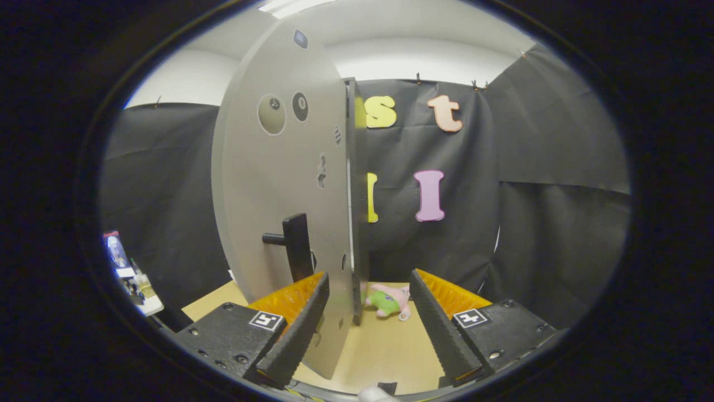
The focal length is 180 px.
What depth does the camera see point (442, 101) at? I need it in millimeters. Point (442, 101) sits about 777 millimeters away.
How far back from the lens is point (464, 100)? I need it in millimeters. I'd estimate 748 millimeters.
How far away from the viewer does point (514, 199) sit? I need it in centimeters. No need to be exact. About 70 centimeters from the camera.
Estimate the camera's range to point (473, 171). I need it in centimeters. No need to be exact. About 81 centimeters.
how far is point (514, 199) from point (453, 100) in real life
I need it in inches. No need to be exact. Roughly 28 inches.
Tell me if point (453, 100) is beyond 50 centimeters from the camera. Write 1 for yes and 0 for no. 1
